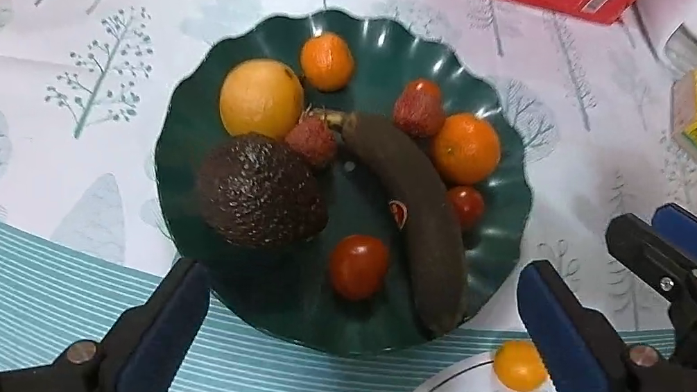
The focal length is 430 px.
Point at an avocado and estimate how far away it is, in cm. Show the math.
Pixel: (258, 195)
Opposite edges: (200, 211), (312, 173)
Apparent size = sqrt((312 - 200)^2 + (211 - 173)^2) = 118 px
Physical size: about 6.0 cm
Distance = focal length * physical size / apparent size = 430 * 6.0 / 118 = 21.9 cm
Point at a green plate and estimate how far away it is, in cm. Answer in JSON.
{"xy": [281, 292], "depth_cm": 22.3}
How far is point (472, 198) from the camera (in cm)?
25.6
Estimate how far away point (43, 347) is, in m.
0.18
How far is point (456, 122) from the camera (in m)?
0.26
